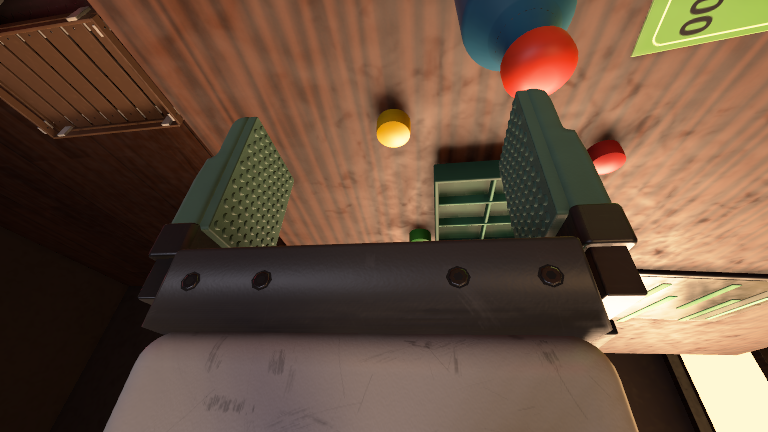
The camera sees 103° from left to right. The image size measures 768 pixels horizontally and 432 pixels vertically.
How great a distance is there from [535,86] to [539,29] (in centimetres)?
2.6

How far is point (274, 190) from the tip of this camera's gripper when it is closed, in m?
0.051

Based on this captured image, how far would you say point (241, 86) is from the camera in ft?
1.206

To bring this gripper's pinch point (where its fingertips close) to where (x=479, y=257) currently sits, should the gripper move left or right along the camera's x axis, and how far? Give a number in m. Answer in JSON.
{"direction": "right", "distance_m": 0.019}

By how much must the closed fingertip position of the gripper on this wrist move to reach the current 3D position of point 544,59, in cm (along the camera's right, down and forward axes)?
(7.7, -4.5, 2.0)

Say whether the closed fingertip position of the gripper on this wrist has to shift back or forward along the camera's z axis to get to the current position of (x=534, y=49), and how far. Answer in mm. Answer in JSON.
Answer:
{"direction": "forward", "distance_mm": 20}

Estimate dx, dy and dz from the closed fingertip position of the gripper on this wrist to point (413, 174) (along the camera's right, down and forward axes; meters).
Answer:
(0.045, -0.034, 0.352)

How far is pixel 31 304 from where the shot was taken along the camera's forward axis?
2.415m

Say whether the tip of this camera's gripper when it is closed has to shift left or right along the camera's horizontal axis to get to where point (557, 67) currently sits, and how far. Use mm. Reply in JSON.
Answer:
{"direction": "right", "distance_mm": 84}

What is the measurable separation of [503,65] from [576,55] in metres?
0.034

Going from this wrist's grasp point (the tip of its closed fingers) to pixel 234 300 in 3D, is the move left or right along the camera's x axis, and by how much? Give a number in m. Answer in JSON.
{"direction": "left", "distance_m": 0.034}

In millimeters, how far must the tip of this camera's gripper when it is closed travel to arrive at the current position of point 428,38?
243

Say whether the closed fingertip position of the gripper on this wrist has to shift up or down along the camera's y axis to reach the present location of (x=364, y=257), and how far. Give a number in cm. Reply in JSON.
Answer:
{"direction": "down", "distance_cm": 4.0}

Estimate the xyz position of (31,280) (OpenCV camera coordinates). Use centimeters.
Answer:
(-277.8, 50.8, 242.1)

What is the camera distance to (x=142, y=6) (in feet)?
0.986

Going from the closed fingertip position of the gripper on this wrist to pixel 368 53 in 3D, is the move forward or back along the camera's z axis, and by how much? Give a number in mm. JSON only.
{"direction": "forward", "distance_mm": 201}

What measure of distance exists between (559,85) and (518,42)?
0.031 m

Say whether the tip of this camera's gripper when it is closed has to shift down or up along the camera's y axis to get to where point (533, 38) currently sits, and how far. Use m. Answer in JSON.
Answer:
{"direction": "up", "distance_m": 0.055}

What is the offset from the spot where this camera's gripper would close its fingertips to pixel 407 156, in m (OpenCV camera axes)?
(0.034, -0.057, 0.321)

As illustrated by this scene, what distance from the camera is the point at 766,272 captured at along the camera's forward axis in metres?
0.692
